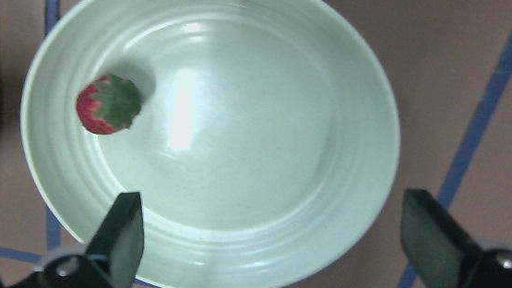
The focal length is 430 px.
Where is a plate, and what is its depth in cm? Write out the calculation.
Pixel: (242, 153)
Edge pixels: (58, 23), (363, 233)
Size in pixels = sqrt((363 - 58)^2 + (233 - 23)^2) = 370 px
True size ≈ 19.4 cm
Distance from the camera = focal length * true size / size in pixels = 430 * 19.4 / 370 = 22.5 cm
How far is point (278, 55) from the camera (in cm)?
22.1
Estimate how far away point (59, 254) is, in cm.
29.5
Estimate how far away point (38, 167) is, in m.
0.242
